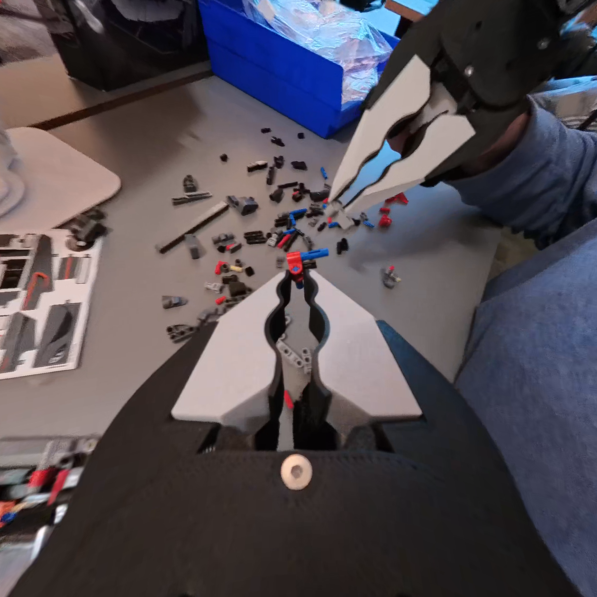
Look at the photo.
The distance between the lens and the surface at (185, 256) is 27.2 centimetres.
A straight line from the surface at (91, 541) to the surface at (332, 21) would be 60.3 centimetres long.
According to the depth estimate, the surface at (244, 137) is 39.5 centimetres from the camera.
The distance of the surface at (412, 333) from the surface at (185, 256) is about 26.2 centimetres.
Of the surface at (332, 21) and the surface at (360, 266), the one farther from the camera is the surface at (332, 21).
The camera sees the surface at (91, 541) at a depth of 4.1 centimetres.
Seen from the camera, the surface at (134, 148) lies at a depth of 34.0 centimetres.
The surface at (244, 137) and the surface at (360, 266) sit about 28.1 centimetres from each other.
